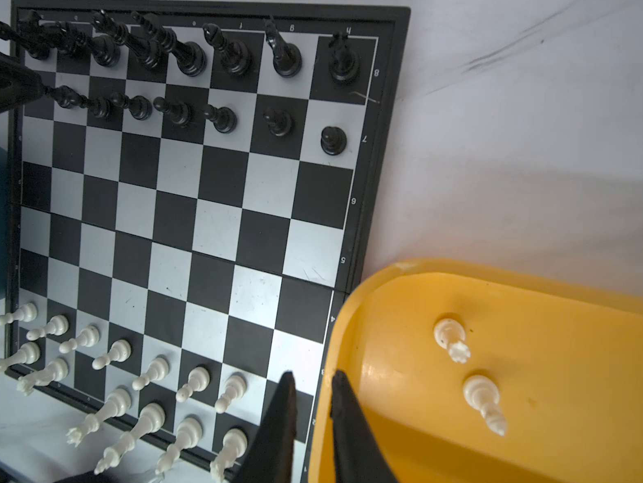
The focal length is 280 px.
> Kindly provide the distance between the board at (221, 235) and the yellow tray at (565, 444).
Roughly 9.8 inches.
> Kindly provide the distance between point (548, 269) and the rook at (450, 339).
Roughly 2.8 inches.
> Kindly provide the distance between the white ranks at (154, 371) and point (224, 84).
Roughly 8.0 inches.
